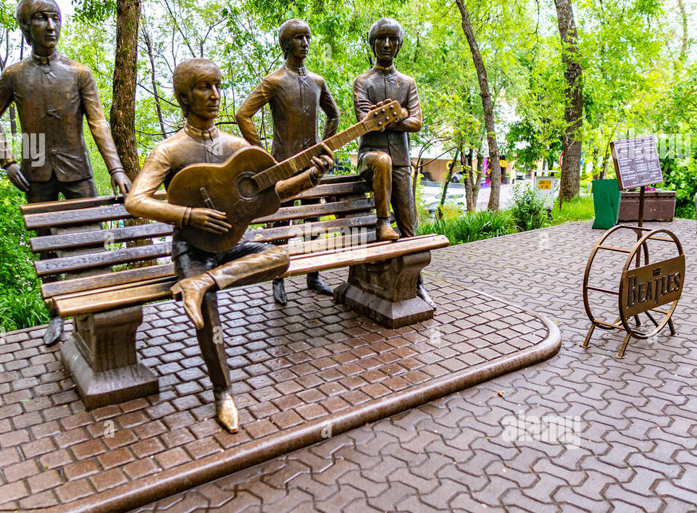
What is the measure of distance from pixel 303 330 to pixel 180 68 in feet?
7.81

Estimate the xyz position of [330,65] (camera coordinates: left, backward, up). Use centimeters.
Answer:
(35, -1103, 350)

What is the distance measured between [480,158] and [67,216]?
78.8 ft

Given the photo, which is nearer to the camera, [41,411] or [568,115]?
[41,411]

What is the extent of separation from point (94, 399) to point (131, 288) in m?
0.73

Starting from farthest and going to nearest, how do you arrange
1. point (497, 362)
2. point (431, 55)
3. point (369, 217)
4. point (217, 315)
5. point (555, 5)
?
point (431, 55)
point (555, 5)
point (369, 217)
point (497, 362)
point (217, 315)

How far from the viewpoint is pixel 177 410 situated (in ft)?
12.0

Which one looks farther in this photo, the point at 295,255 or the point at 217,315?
the point at 295,255

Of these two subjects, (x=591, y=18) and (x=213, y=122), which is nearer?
(x=213, y=122)

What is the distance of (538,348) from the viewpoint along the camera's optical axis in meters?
4.65

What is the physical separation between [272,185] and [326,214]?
1.86 m

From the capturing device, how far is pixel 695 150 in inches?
438

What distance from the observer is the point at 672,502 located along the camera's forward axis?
2999mm

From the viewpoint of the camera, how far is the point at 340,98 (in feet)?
39.1

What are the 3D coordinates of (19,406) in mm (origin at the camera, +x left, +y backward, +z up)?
(2087, -3674, -950)

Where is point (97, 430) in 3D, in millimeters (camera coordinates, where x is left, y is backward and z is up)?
(1477, -3414, -1024)

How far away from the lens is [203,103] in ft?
11.6

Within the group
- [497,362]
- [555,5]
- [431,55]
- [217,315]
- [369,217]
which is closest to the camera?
[217,315]

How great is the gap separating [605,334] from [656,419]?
1.52 meters

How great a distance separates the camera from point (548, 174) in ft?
55.8

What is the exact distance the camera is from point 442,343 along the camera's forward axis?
473 cm

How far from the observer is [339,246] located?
200 inches

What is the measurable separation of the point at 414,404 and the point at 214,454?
136 centimetres
